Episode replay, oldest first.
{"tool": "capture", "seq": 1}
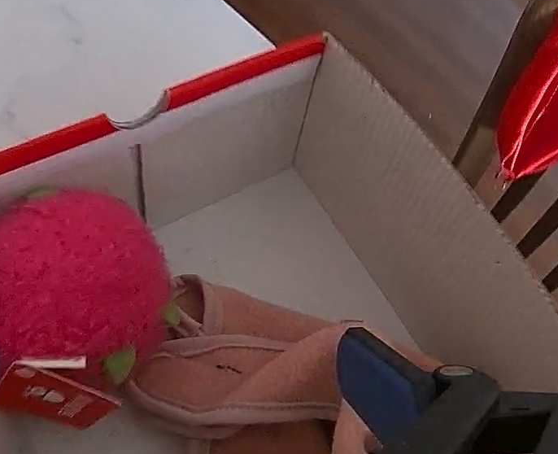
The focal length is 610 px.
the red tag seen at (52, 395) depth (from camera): 8.7 in
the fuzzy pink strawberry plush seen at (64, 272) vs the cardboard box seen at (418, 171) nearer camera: the fuzzy pink strawberry plush
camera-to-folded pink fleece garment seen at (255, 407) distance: 9.6 in
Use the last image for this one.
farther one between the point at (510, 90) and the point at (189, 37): the point at (510, 90)
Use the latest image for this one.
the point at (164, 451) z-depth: 10.8 in
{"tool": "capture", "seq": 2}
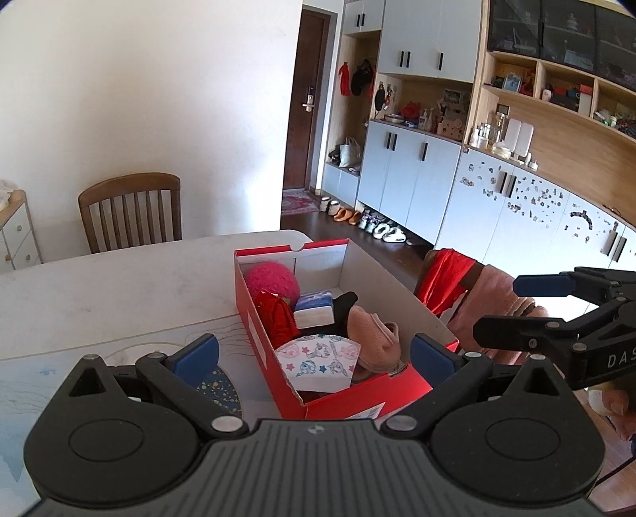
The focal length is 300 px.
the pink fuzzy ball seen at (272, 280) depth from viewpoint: 16.8 in
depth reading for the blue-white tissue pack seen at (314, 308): 15.1 in
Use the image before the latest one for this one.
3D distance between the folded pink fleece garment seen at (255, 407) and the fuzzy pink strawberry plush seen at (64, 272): 3.7 in
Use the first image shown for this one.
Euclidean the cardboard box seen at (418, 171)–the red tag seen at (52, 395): 7.1 in
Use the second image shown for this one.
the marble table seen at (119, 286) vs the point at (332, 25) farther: the point at (332, 25)
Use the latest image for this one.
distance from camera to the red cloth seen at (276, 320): 15.0 in
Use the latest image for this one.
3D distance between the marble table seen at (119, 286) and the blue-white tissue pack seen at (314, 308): 15.6 in
